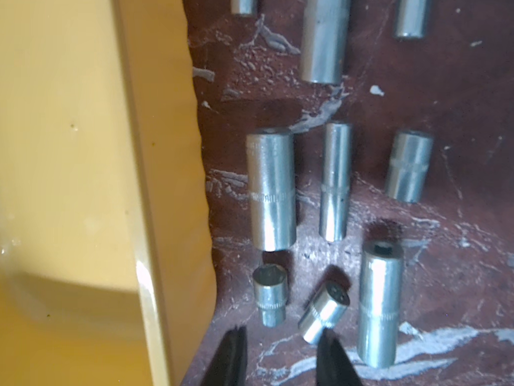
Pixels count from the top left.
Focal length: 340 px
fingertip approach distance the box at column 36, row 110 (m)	0.103
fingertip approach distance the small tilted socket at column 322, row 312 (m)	0.043
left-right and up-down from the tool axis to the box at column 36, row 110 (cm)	left 12.8, then up 2.9
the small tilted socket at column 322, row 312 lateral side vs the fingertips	right
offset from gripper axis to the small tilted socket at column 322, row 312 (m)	right 0.019, then down 0.038
